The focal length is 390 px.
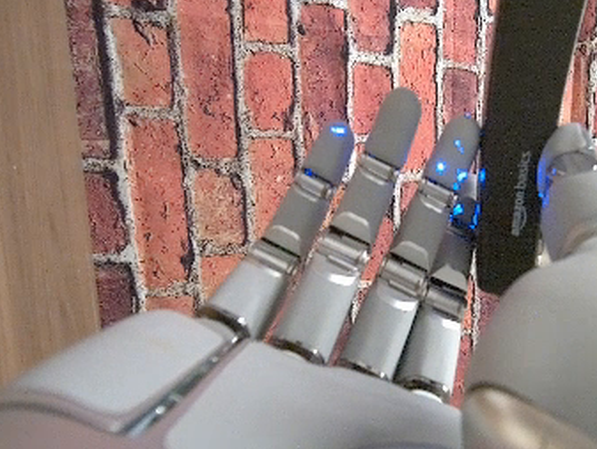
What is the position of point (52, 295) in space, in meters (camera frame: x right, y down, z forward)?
(-0.224, 0.066, 0.436)

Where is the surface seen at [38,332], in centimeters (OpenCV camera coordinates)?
(-22.2, 9.2, 40.7)

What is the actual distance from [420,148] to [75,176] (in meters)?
0.420

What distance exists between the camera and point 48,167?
45.5 centimetres

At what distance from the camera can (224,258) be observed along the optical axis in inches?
21.80

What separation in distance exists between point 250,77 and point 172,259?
233 millimetres

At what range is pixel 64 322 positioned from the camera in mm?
456

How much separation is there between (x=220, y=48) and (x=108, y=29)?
0.378 ft

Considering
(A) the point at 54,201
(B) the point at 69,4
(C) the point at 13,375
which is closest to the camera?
(C) the point at 13,375

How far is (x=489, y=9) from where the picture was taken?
0.558 m

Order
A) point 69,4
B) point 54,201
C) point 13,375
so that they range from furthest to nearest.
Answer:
point 69,4 > point 54,201 > point 13,375

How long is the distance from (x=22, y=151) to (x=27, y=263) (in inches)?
3.47

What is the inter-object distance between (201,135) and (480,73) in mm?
397

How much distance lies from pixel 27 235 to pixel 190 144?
0.643 ft

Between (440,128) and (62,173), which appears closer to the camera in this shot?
(62,173)

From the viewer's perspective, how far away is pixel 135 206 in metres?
0.544

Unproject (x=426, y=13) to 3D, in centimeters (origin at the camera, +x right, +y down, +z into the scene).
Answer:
(18.0, -26.7, 54.9)

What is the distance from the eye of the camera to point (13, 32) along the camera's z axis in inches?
16.50

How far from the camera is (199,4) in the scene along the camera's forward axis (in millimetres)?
532

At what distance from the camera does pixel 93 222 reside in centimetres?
54.0

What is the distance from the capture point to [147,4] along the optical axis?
530mm

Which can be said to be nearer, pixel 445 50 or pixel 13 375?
pixel 13 375
